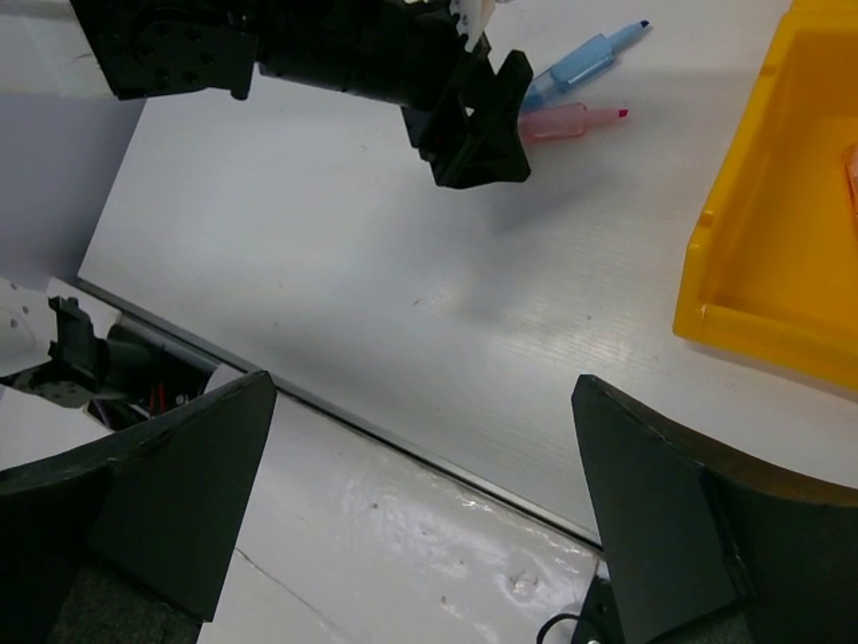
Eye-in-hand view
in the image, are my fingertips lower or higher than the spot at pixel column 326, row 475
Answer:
In the image, the fingertips appear higher than the spot at pixel column 326, row 475.
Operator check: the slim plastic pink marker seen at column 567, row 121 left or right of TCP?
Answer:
Easy: right.
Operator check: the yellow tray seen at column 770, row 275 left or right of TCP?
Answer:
Easy: right.
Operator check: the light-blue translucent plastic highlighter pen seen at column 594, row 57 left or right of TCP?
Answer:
Easy: right.
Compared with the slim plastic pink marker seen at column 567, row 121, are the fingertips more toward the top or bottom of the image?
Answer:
The fingertips are nearer the bottom of the image than the slim plastic pink marker seen at column 567, row 121.
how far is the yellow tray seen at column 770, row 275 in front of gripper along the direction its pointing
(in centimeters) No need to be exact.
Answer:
15 centimeters forward.
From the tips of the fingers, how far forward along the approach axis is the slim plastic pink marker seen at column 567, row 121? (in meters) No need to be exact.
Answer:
Roughly 0.30 meters.
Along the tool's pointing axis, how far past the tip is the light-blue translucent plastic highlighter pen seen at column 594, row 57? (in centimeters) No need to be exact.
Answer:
About 34 centimeters along the axis.
